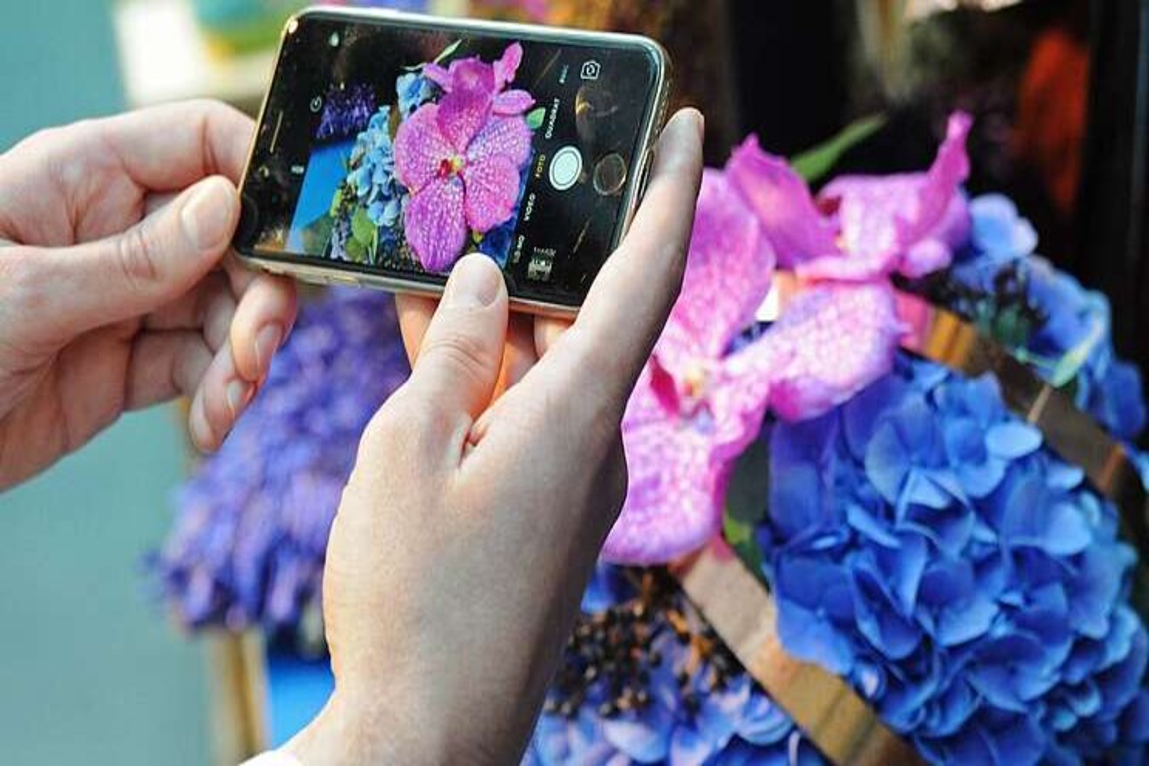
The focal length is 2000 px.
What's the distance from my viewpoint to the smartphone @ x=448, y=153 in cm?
Its depth is about 64.7 cm.
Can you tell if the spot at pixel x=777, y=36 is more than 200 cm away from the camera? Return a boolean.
False
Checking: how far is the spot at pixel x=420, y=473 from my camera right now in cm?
I'd say 54.9 cm.
